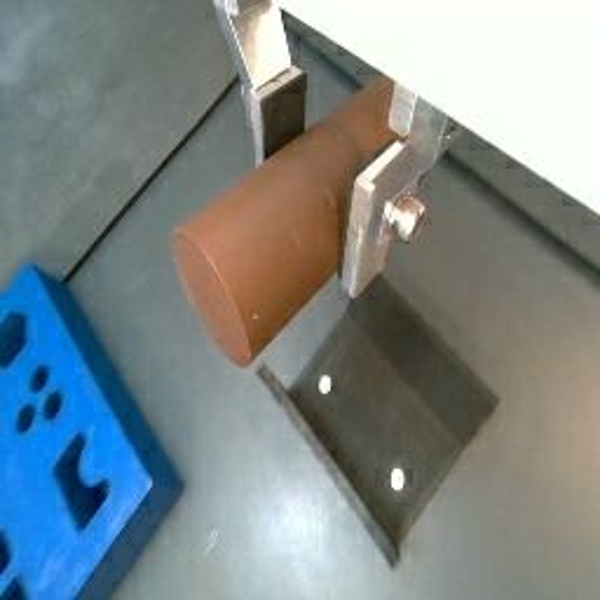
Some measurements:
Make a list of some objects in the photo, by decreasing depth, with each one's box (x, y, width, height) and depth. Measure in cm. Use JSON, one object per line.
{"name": "dark metal bracket", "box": [258, 277, 239, 288], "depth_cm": 28.7}
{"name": "blue plastic block", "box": [0, 265, 183, 335], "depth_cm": 28.1}

